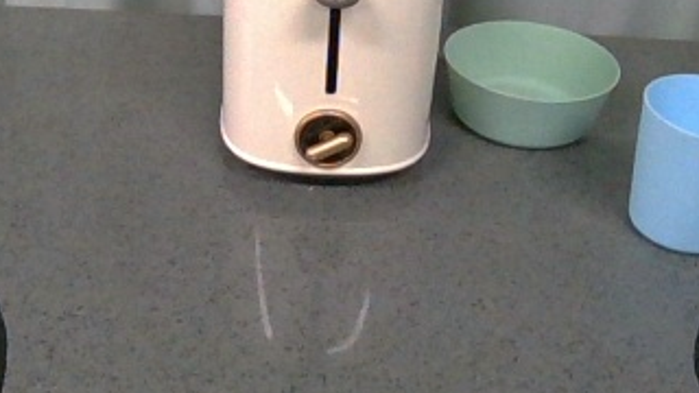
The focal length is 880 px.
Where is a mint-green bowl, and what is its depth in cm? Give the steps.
Location: (520, 73)
Endpoints: (451, 84), (614, 84)
Size in the image = 614 - 451 = 163 px
True size ≈ 11.5 cm
Depth = focal length × true size / size in the image = 880 × 11.5 / 163 = 62.1 cm
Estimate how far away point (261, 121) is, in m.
0.53
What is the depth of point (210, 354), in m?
0.43
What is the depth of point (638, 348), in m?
0.44
